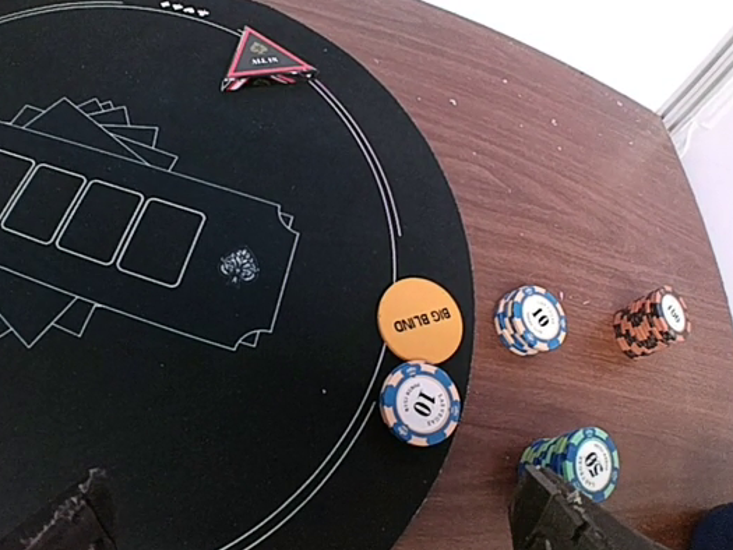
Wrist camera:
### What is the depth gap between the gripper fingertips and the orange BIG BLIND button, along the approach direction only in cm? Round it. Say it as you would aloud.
fourteen centimetres

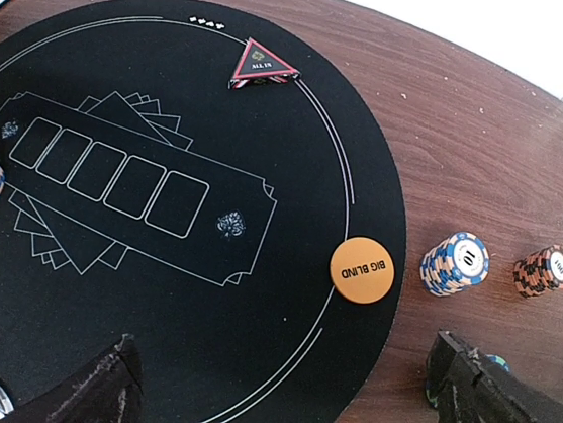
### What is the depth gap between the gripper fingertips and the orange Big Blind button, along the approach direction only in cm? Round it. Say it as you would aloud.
twelve centimetres

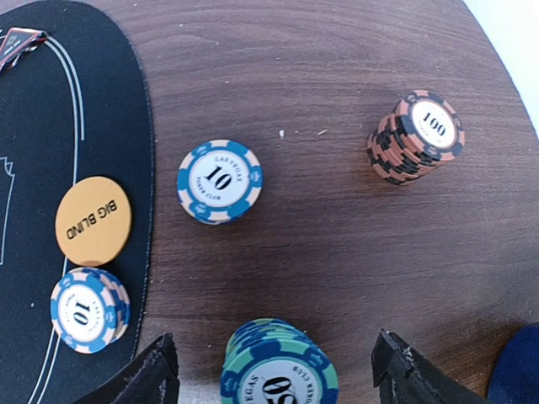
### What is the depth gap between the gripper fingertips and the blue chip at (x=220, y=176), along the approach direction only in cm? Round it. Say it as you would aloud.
six centimetres

